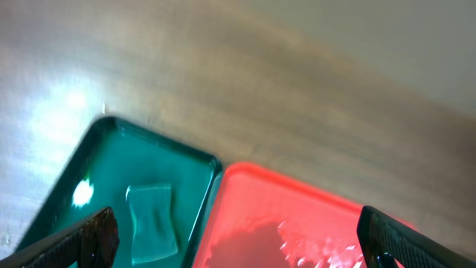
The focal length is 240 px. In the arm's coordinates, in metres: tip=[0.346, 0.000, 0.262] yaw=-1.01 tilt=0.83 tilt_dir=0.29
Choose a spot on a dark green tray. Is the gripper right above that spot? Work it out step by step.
Dark green tray: pixel (124, 156)
Where the gripper would land: (182, 218)
Offset right in the picture ~ -0.087 m
Offset up in the picture ~ 0.082 m
Picture right, in the arm's axes = (cos(yaw), sin(yaw)) = (cos(-1.01), sin(-1.01)) = (0.532, -0.847)
Picture up, in the arm's axes = (-sin(yaw), cos(yaw)) = (0.847, 0.532)
Move = offset right * picture right + offset up * picture up = -0.087 * (0.532, -0.847) + 0.082 * (0.847, 0.532) = (0.023, 0.117) m
Goal = tip + move = (0.346, 0.000) + (0.023, 0.117) = (0.369, 0.117) m
Length of the move = sqrt(0.023**2 + 0.117**2) = 0.119 m
Lined up (within 0.02 m)? 0.119 >= 0.02, so no
